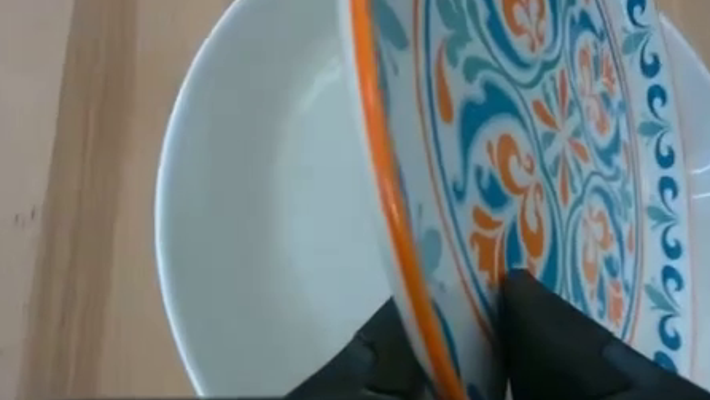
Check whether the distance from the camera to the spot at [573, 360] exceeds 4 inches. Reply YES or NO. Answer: NO
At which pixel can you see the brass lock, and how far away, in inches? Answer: no brass lock in view
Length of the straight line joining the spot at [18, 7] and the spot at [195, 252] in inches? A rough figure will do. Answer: 4
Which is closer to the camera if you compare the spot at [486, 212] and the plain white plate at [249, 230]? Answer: spot at [486, 212]
